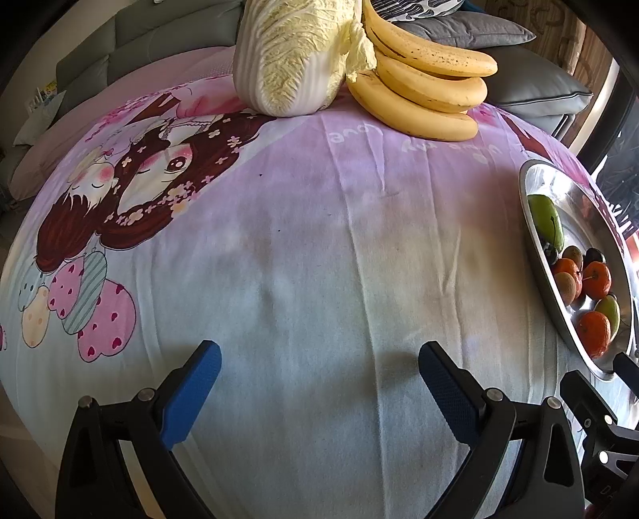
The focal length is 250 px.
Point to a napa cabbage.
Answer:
(291,55)

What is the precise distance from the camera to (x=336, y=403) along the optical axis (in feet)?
0.353

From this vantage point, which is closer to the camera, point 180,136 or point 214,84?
point 180,136

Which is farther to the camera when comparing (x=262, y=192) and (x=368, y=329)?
(x=262, y=192)

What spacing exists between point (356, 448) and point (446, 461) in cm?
5.3

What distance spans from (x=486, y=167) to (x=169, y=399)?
0.295 m

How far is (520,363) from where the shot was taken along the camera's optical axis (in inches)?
4.32

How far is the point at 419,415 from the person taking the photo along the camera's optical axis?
0.103 metres

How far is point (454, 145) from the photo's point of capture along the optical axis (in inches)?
7.99

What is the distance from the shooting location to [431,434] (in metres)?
0.097

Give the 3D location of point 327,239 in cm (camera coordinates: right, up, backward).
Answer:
(0.5, 2.2, -14.9)

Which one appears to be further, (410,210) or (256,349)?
(410,210)

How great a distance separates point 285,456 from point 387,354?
7.4cm

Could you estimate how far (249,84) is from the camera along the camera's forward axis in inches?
6.61

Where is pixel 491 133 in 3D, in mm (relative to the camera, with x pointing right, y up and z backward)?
(233, 191, -228)

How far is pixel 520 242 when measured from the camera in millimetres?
151

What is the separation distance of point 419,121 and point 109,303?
30.7cm

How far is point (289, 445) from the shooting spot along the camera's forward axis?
98mm
